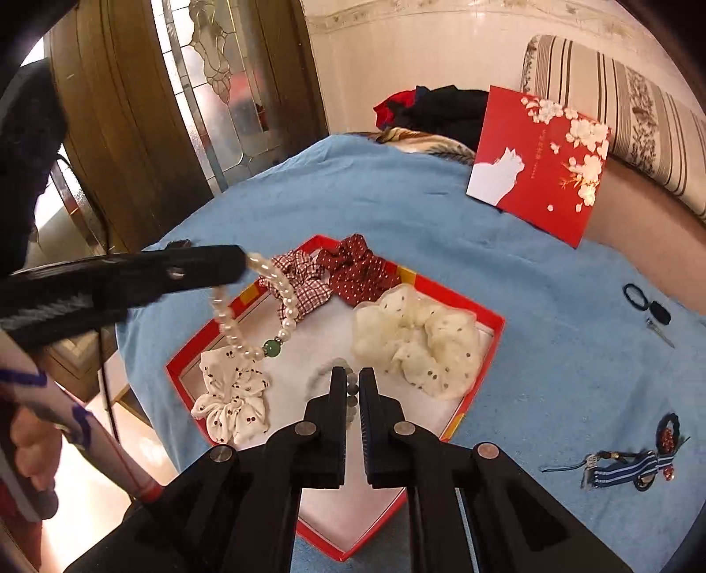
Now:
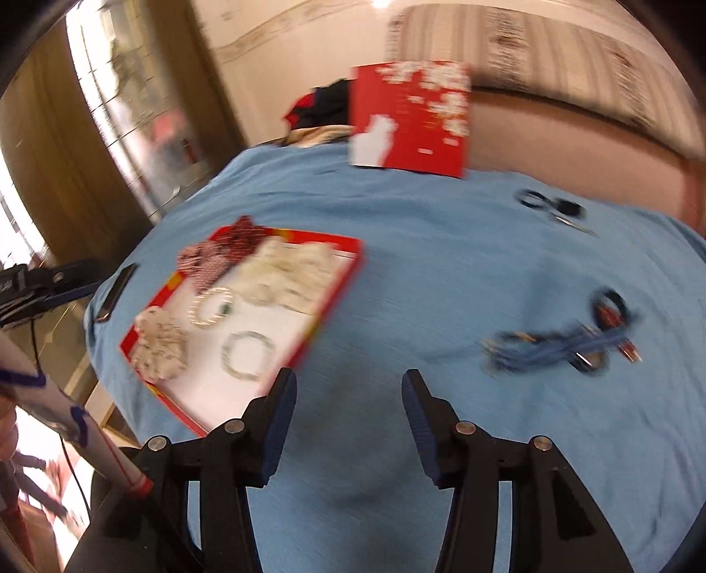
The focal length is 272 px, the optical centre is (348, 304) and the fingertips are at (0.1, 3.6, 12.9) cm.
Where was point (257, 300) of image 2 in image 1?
[377, 364]
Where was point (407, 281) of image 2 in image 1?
[533, 375]
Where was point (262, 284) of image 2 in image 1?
[388, 347]
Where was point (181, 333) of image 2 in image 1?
[264, 382]
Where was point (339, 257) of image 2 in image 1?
[479, 331]
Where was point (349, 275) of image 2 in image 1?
[488, 359]
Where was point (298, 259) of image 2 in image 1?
[431, 322]
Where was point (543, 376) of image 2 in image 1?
[614, 492]
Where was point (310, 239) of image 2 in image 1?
[443, 297]
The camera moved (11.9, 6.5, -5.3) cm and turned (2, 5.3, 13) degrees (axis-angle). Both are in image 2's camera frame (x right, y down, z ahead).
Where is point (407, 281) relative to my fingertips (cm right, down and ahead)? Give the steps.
Match in image 1: (533, 375)
Lens distortion: too large to triangulate
Depth ≈ 29.0 cm
Right of the camera = (x − centre x) × depth / focal length = (407 − 348) × 29.0 / 272 = 6.3 cm
Down from the camera = (y − centre y) × depth / focal length = (281 − 304) × 29.0 / 272 = -2.5 cm
From the fingertips = (right, down, depth) − fingertips = (6.3, -2.5, 29.0) − (0.1, 3.6, 12.9) = (6.2, -6.1, 16.1) cm
Would closing now pinch that exact spot? no
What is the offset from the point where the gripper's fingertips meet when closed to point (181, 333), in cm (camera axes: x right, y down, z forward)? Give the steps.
Match in image 1: (264, 382)
Lens distortion: significant, but it mostly cancels in the depth
With the camera's turn undone = (264, 382) rotated by (-2, -5.3, -13) degrees = (257, 416)
Parallax in y = 416 − 333 = 83 px
Pixels from centre = 416 − 304 = 112 px
Depth = (focal length × move down − pixels from centre × move ahead) / parallax = (272 × 6.5 − 112 × (-5.3)) / 83 = (1768 − (-593.6)) / 83 = 2361.6 / 83 = 28.5 cm
Right of the camera ≈ -20.4 cm
Down from the camera ≈ 3.5 cm
From the fingertips = (right, down, depth) − fingertips = (-20.4, 3.5, 28.5) − (0.1, 3.6, 12.9) = (-20.5, -0.1, 15.6) cm
Would closing now pinch that exact spot? no
